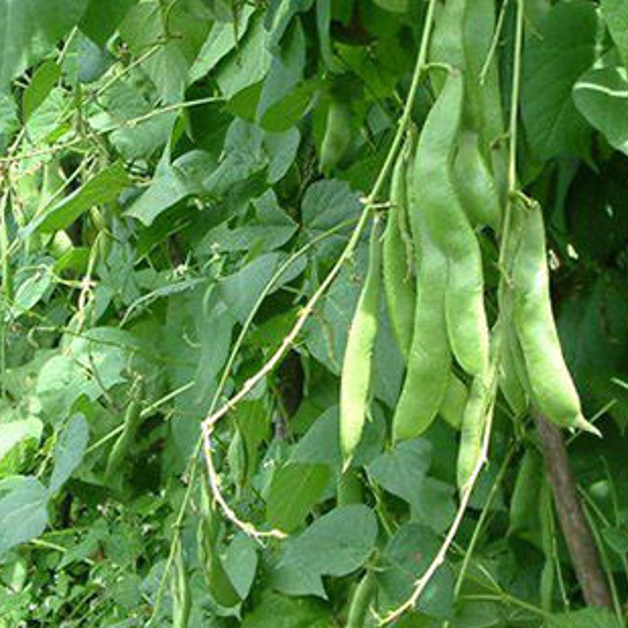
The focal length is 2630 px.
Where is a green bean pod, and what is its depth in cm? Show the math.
Pixel: (452, 228)
Edges: (448, 74), (472, 374)
Apparent size = sqrt((472 - 448)^2 + (374 - 74)^2) = 301 px
True size: about 12.7 cm
Distance from the camera = focal length * true size / apparent size = 2630 * 12.7 / 301 = 111.0 cm
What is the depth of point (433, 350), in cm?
111.9
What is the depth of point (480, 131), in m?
1.140
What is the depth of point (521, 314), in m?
1.119
